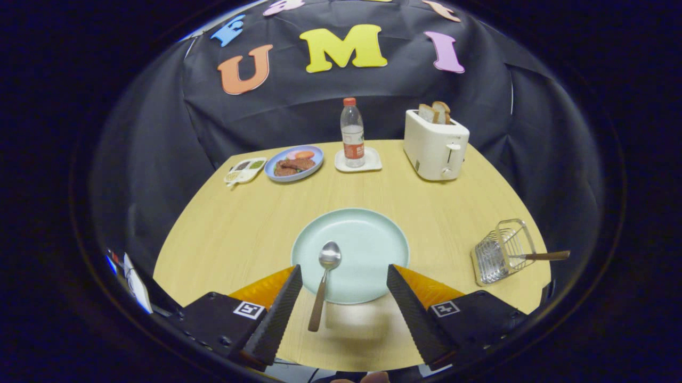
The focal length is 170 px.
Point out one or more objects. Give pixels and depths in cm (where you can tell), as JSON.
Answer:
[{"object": "small divided dish", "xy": [245, 170], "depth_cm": 55.8}, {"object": "pale green plate", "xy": [373, 239], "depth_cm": 31.2}, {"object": "fork", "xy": [541, 256]}, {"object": "water bottle", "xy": [352, 133]}, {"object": "wooden table", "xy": [224, 239], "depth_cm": 33.3}, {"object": "wire cutlery holder", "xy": [500, 252]}]

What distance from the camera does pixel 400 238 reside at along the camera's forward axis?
29.1cm

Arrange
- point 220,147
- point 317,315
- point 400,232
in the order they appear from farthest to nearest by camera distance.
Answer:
point 220,147
point 400,232
point 317,315

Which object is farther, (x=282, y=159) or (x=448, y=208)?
(x=282, y=159)

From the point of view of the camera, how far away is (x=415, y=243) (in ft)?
0.977

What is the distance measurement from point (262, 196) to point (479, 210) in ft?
1.934

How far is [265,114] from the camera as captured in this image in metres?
0.680

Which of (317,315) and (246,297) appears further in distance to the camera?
(317,315)

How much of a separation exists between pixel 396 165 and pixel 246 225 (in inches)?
18.76

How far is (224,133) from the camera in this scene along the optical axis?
0.721 metres

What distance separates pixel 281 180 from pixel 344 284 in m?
0.372

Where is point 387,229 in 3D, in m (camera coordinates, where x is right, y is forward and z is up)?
(0.080, 0.317, -0.076)

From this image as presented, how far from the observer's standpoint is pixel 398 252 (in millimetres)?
279

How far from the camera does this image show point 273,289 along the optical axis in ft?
0.306

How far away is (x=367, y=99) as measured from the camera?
0.637m

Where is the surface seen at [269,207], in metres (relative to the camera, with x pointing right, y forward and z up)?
(-0.199, 0.418, -0.037)

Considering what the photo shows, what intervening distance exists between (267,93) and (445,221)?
0.890 meters

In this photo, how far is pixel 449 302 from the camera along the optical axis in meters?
0.061
